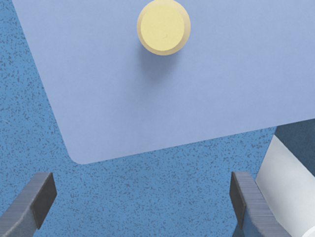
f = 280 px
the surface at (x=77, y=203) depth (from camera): 0.37 m
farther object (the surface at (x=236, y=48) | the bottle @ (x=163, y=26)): The surface at (x=236, y=48)
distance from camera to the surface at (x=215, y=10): 0.29 m
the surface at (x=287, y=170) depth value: 0.46 m
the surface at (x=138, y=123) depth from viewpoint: 0.33 m
